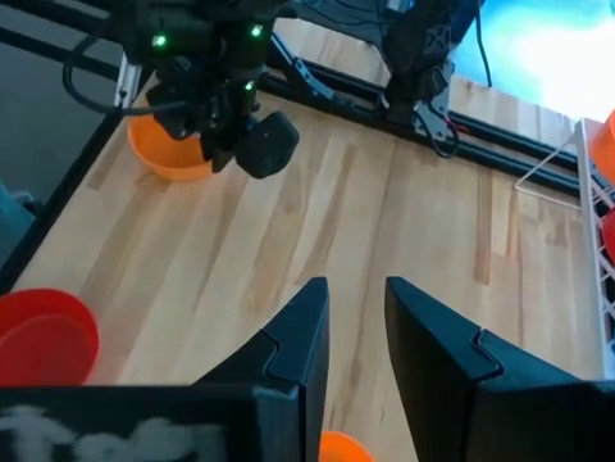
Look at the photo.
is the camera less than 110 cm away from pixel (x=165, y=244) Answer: Yep
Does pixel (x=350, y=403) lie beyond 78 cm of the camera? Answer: Nope
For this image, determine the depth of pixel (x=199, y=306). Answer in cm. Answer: 47.6 cm
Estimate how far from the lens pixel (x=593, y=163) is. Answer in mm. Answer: 474 mm
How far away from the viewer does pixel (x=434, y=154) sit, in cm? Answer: 64.5 cm
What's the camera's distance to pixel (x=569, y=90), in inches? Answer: 87.8 in
